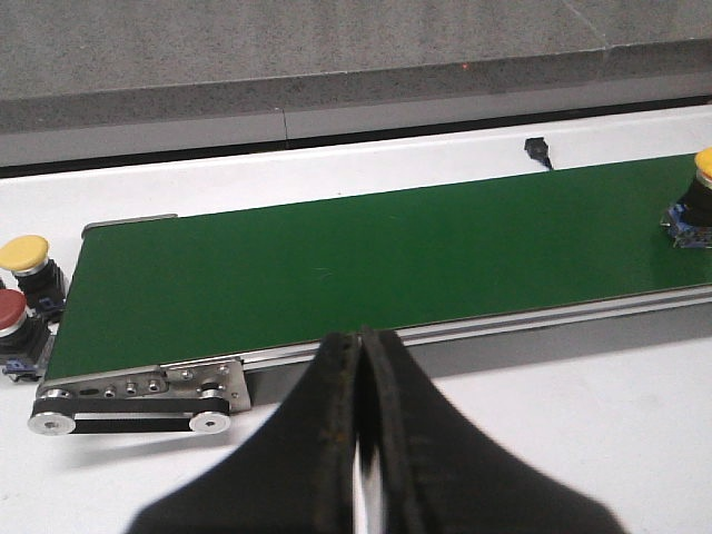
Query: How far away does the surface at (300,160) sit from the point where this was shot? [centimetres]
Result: 63.9
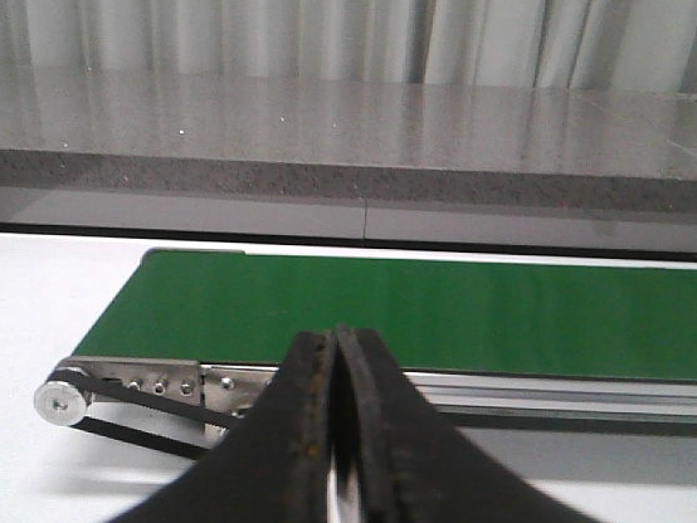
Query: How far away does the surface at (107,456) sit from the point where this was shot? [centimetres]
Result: 37.1
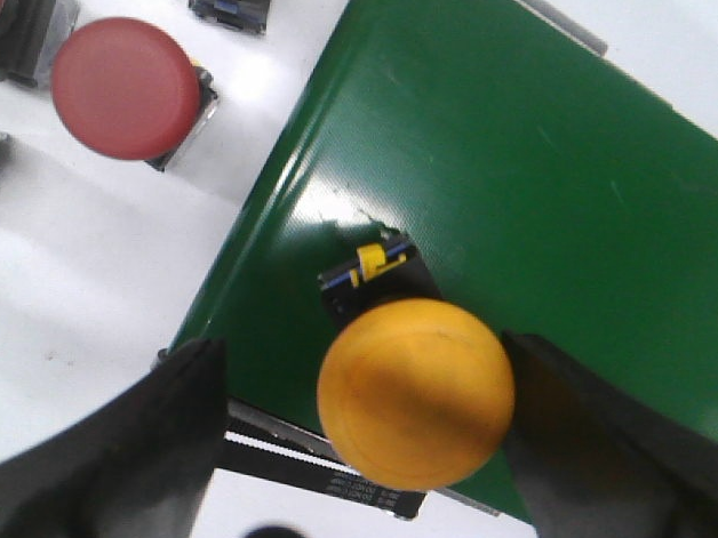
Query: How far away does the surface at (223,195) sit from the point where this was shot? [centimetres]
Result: 23.5
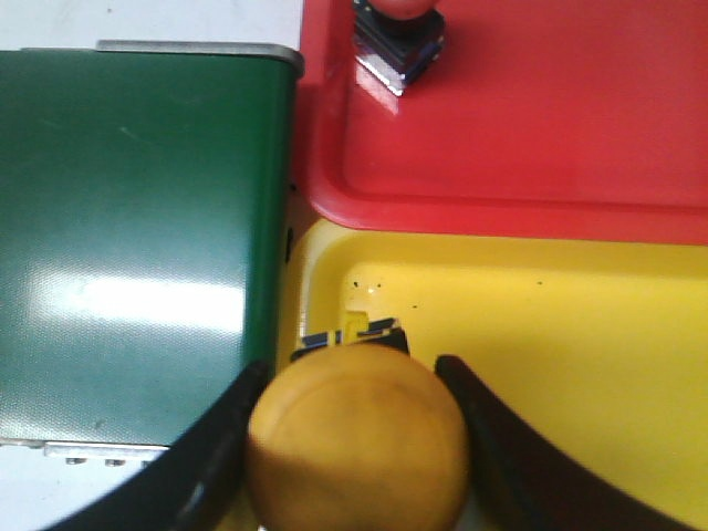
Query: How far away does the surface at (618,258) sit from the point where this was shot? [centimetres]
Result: 24.8
